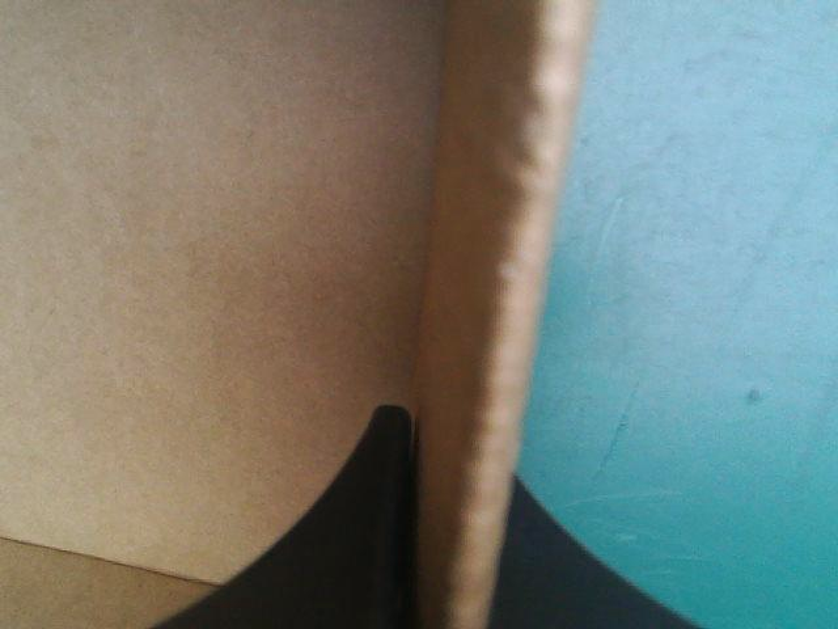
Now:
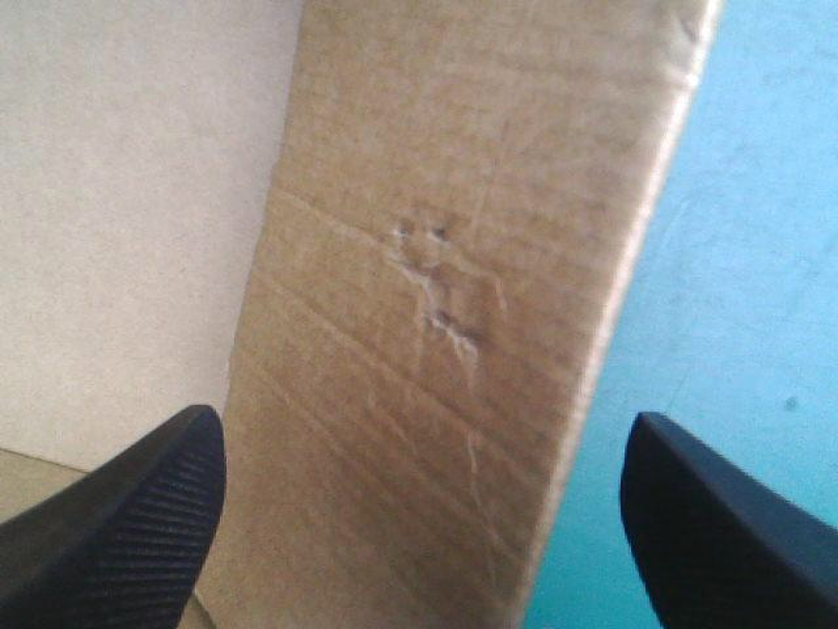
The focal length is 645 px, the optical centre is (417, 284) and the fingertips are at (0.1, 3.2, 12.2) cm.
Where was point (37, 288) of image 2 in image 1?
out of view
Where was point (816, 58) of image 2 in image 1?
[736, 40]
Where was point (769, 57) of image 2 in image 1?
[688, 43]
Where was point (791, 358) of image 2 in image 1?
[748, 348]
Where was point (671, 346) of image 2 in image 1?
[621, 347]
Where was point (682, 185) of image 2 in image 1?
[614, 181]
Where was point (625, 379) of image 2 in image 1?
[577, 385]
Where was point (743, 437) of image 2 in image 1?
[706, 434]
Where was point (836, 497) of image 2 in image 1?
[808, 487]
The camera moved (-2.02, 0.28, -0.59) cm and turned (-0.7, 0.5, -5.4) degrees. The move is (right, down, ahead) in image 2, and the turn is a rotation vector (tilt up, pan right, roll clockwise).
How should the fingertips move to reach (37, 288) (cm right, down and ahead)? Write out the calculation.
In image 1: out of view, so can't triangulate
Estimated depth ≈ 21.0 cm
Right of the camera ≈ -12.2 cm
Down from the camera ≈ 0.2 cm
Offset = (right, down, depth) - fingertips = (-12.2, 0.2, 21.0) - (0.1, 3.2, 12.2) = (-12.3, -3.0, 8.8) cm
Is that point where the fingertips would close? no
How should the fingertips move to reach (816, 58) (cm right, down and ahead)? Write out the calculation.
In image 1: (736, 40)
Lens distortion: small
Without the rotation = (736, 40) rotated by (0.7, -0.5, 5.4) degrees = (752, 63)
Parallax in x = 752 - 816 = -64 px
Pixels from centre = 752 - 417 = 335 px
Depth = (focal length * move right - pixels from centre * move ahead) / parallax = (645 * (-2.02) - 335 * (-0.59)) / (-64) = (-1302.9 - (-197.65)) / (-64) = -1105.25 / (-64) = 17.3 cm
Right of the camera = (x - centre x) * depth / focal length = (816 - 417) * 17.3 / 645 = 10.7 cm
Down from the camera = (y - centre y) * depth / focal length = (58 - 284) * 17.3 / 645 = -6.1 cm
Offset = (right, down, depth) - fingertips = (10.7, -6.1, 17.3) - (0.1, 3.2, 12.2) = (10.6, -9.3, 5.1) cm
Is that point where the fingertips would close? no
